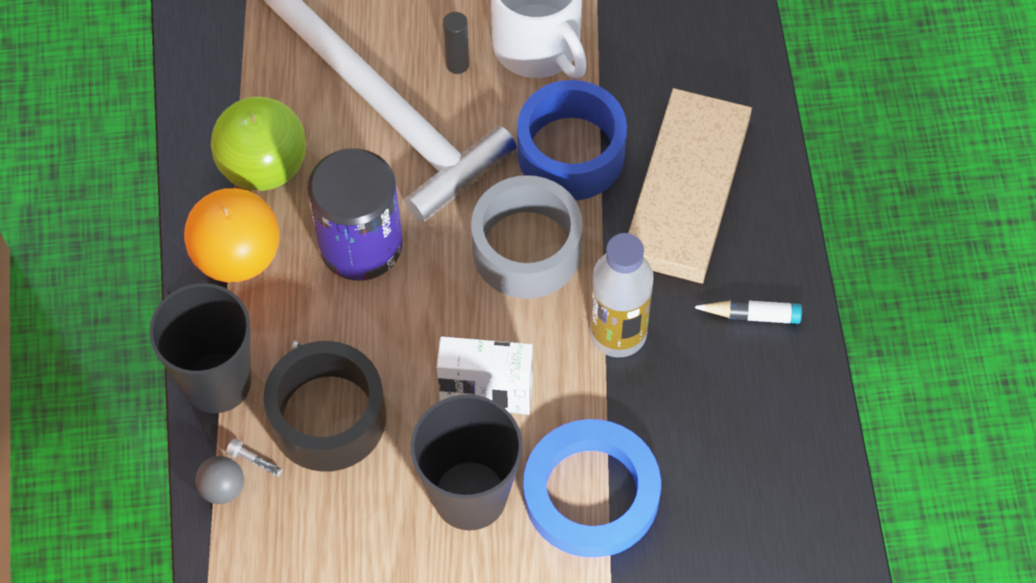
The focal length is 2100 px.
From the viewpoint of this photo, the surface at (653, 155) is 187 centimeters away.
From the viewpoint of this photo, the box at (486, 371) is 171 centimeters away.
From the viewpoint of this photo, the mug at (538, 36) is 187 centimeters away.
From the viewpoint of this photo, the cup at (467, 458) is 175 centimeters away.
